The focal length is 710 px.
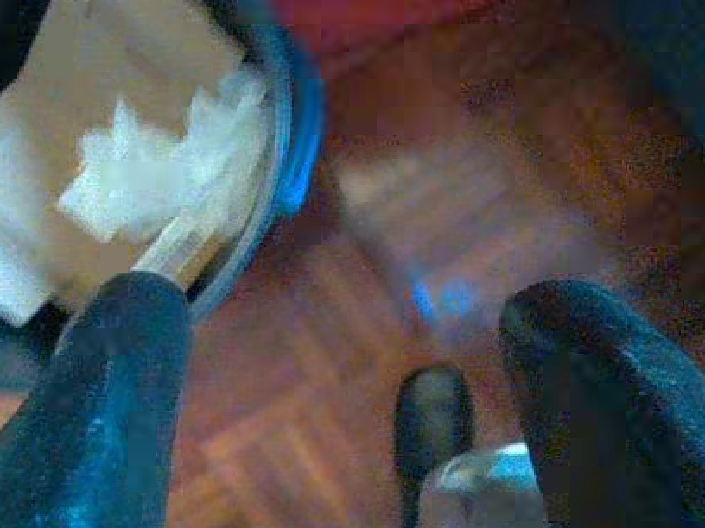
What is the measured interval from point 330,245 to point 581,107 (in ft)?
0.83

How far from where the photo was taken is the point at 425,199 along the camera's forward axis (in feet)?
2.06

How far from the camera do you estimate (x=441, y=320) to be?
625mm

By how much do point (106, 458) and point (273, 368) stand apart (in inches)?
22.34

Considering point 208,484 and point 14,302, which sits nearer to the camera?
point 14,302

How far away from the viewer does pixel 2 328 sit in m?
0.43

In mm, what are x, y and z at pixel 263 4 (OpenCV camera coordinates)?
(-50, -145, 384)

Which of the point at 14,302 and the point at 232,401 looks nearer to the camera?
the point at 14,302

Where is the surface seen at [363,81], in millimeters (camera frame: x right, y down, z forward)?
(8, -163, 626)

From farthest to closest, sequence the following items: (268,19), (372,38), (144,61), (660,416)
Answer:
1. (372,38)
2. (144,61)
3. (268,19)
4. (660,416)

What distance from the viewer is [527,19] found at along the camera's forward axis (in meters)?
0.63

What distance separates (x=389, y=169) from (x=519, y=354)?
0.54 metres

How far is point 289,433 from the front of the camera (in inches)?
24.45

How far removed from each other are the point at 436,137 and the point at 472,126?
0.109 ft

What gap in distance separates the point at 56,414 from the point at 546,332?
60 mm

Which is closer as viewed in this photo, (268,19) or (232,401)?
(268,19)

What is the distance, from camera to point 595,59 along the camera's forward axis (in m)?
0.63

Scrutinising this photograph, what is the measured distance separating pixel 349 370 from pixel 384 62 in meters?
0.28

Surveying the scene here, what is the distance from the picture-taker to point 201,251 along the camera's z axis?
0.45 metres

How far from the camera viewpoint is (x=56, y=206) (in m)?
0.48

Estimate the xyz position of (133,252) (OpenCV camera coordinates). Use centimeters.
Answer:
(-15.7, -0.8, 48.4)

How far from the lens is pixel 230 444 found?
0.62 m

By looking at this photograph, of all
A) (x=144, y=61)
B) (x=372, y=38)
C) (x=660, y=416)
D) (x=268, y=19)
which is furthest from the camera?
(x=372, y=38)
